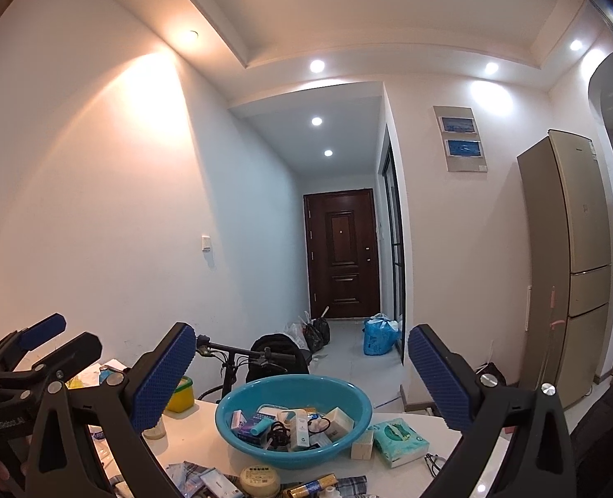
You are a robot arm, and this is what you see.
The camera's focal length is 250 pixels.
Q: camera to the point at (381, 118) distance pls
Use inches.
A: 79.9
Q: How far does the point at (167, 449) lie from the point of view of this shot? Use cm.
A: 38.3
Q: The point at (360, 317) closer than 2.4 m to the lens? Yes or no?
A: no
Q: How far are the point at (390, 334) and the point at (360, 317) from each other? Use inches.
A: 62.7
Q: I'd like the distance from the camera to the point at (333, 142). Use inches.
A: 112.9
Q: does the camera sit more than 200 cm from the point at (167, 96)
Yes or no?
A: no
